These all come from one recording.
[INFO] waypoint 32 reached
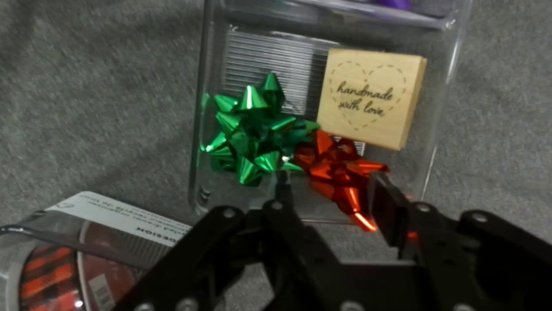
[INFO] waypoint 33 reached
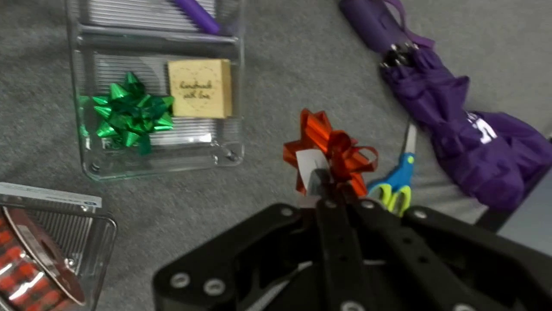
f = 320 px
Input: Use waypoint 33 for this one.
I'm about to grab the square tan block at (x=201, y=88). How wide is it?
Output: 5.7 centimeters.
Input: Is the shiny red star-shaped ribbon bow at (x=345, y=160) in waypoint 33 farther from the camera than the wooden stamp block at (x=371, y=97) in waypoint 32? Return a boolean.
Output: False
